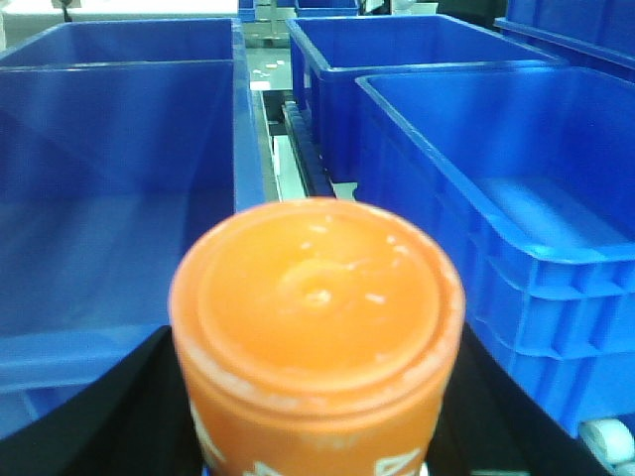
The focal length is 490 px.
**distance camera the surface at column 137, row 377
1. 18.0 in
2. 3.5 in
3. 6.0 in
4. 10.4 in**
2

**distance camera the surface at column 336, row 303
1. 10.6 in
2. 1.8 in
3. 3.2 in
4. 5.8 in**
3

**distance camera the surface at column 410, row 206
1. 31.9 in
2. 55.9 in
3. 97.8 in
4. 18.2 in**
4

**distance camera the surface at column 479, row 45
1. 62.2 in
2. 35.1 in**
2

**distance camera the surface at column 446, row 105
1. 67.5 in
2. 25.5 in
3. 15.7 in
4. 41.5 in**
2

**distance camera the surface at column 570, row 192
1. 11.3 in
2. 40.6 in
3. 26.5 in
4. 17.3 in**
3

